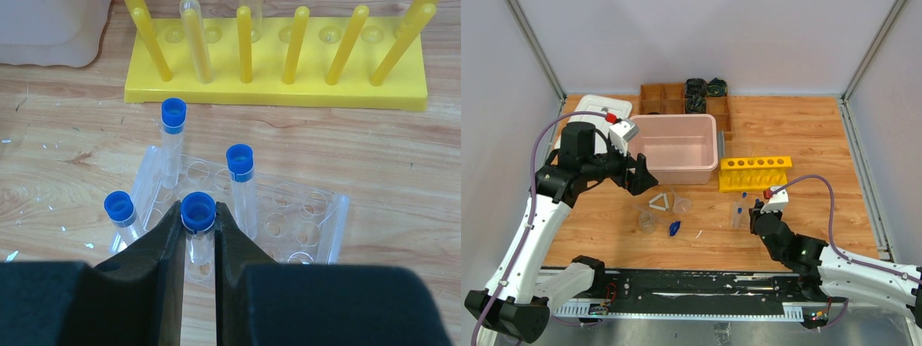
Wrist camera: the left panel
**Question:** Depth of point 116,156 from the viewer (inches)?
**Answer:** about 9.6 inches

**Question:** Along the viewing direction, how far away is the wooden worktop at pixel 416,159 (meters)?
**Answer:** about 0.228 meters

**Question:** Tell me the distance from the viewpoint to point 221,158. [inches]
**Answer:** about 9.4 inches

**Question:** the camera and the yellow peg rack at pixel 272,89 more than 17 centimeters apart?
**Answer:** yep

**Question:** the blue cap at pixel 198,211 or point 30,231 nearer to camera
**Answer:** the blue cap at pixel 198,211

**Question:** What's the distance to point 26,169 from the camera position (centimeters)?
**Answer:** about 24.7 centimeters

